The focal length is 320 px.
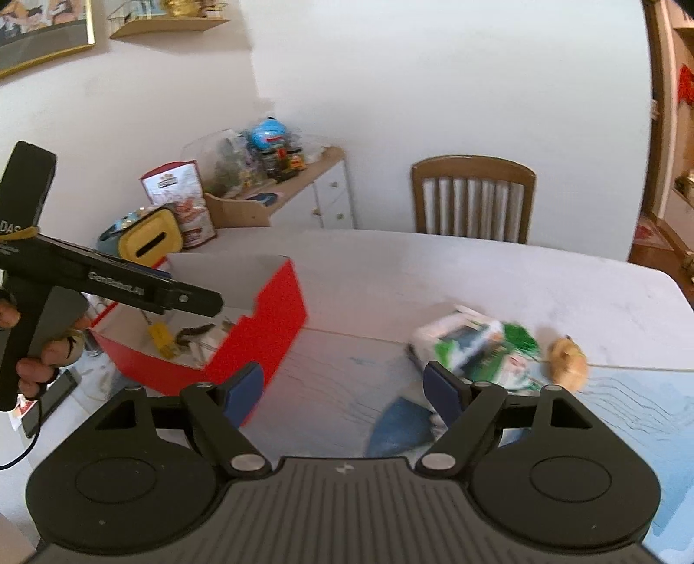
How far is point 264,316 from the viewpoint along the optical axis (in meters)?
0.387

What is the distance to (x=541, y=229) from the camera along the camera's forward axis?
1.125m

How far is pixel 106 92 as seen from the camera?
23.06 inches

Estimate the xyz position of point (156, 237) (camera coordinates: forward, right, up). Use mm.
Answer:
(674, -440, 122)

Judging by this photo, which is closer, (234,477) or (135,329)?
(234,477)

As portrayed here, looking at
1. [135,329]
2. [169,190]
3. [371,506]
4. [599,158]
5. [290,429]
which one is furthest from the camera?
[599,158]

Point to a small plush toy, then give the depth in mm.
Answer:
(566, 358), 296 mm

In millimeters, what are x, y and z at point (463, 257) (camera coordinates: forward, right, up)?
(562, 220, 58)

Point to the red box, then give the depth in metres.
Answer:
(260,343), 0.383 metres

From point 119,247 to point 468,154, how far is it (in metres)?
1.151

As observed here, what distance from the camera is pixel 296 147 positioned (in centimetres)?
113.1

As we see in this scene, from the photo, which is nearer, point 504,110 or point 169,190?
point 169,190

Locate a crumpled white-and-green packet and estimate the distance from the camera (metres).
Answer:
(479,347), 0.325 metres

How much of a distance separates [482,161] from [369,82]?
51.0cm

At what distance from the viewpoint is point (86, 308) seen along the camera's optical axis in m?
0.180

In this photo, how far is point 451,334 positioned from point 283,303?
21.7 centimetres

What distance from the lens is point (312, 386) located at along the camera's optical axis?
39.0cm

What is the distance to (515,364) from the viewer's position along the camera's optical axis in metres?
0.314

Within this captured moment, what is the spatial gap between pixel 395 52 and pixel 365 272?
912mm

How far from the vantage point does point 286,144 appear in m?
1.157

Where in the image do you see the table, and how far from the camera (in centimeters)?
(434, 269), 54.6 centimeters
